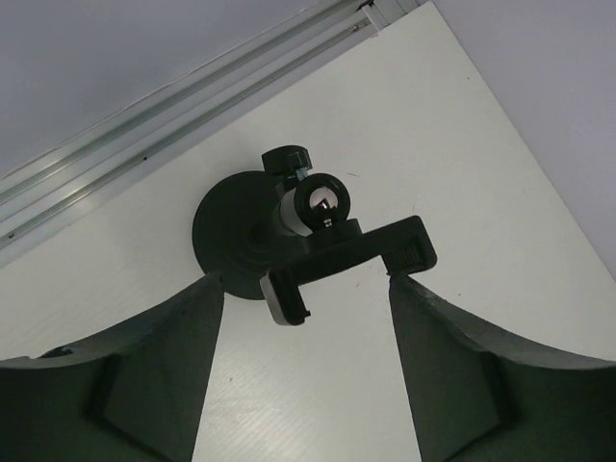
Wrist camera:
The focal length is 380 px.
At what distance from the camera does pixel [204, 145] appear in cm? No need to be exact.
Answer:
33
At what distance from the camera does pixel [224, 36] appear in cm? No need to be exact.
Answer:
35
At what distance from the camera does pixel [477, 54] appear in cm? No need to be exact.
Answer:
42
